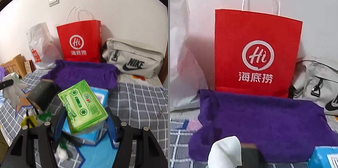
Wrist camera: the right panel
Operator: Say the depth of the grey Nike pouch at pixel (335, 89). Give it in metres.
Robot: Roughly 0.494 m.
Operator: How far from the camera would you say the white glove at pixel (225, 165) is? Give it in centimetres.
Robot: Looks like 8.8 cm.
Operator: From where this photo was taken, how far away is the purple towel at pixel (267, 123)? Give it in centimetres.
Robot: 41.8 cm from the camera.
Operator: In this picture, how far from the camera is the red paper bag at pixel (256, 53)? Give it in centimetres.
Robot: Around 42.8 cm.
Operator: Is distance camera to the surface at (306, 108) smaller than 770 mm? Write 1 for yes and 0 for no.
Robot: 1
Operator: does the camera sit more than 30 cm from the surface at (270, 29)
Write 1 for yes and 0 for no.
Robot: 1
